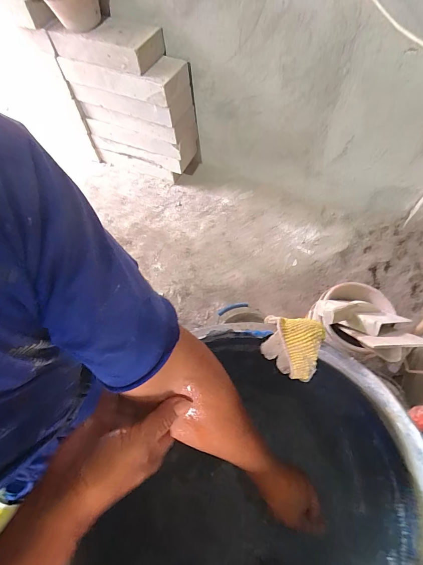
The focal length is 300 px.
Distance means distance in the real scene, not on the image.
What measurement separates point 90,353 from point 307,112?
1493 mm

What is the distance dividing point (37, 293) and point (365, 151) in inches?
61.18

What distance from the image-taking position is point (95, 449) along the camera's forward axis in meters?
0.265

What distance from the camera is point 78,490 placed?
243 mm

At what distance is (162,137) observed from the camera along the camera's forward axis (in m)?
1.554

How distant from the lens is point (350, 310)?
3.032 feet

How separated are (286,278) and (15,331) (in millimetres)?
1393

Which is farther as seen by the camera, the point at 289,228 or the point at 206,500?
the point at 289,228

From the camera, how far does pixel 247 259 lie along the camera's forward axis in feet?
5.195

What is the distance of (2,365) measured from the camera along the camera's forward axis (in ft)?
0.705

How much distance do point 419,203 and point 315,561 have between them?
1424mm

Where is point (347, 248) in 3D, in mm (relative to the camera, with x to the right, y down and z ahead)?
(667, -169, 1498)

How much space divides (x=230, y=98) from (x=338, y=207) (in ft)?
2.541

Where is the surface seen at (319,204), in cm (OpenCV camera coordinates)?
(59.0, -42.6, 166.4)

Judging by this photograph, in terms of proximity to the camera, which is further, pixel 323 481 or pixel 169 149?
pixel 169 149

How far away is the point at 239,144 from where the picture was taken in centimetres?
165.0

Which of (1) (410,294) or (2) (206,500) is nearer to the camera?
(2) (206,500)

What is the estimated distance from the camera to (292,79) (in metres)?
1.307

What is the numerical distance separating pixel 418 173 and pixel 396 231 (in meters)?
0.283

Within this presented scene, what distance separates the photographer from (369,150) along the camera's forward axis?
4.471 feet

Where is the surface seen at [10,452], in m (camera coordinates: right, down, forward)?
(-0.181, 0.153, 0.274)

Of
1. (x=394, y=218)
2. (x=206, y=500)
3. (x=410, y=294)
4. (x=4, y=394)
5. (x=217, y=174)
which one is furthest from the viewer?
(x=217, y=174)

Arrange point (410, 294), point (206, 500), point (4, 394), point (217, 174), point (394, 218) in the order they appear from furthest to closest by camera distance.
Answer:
point (217, 174)
point (394, 218)
point (410, 294)
point (206, 500)
point (4, 394)
